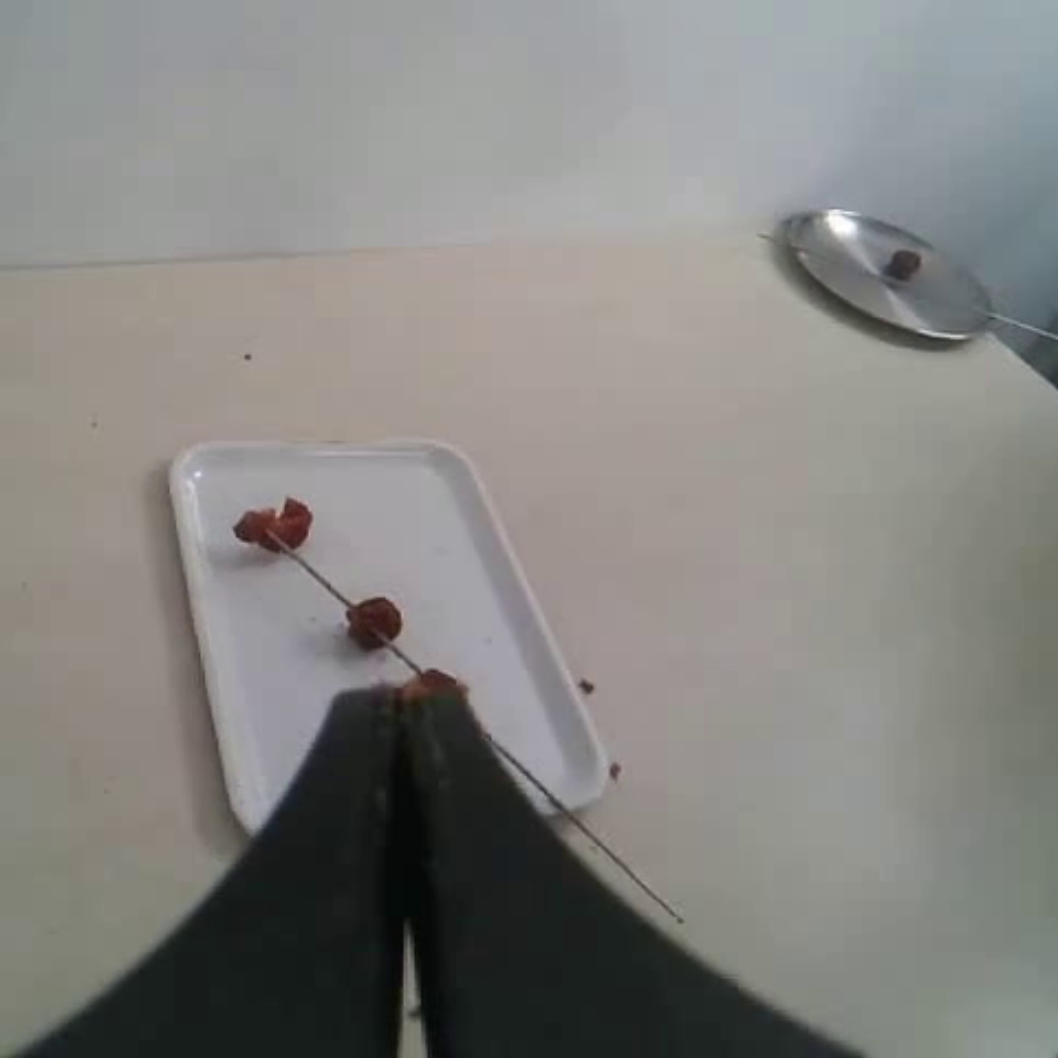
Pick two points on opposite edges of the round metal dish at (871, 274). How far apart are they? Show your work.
Real size ≈ 20.5 cm
Opposite edges: (792, 216), (985, 332)
Apparent size = √((985 − 792)² + (332 − 216)²) = 225 px
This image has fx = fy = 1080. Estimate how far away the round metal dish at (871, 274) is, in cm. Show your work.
Depth = focal length × real size ÷ apparent size = 1080 × 20.5 ÷ 225 = 98.4 cm
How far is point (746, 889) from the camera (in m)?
0.53
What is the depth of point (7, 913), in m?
0.44
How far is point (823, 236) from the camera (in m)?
1.06
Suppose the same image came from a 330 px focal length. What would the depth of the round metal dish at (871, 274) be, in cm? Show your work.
Depth = focal length × real size ÷ apparent size = 330 × 20.5 ÷ 225 = 30.1 cm
